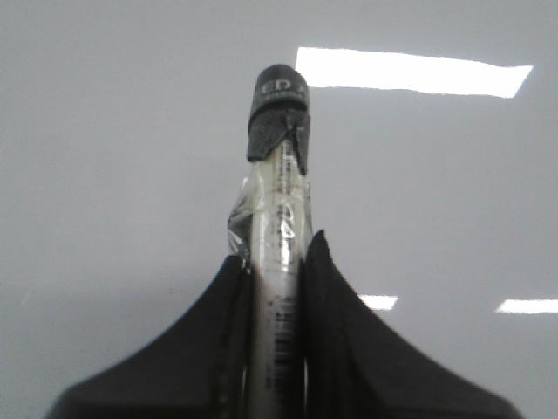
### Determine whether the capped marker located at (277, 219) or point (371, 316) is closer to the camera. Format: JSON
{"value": "point (371, 316)"}

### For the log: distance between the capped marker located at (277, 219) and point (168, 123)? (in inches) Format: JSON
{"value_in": 5.9}

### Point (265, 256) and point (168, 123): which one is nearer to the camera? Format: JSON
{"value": "point (265, 256)"}

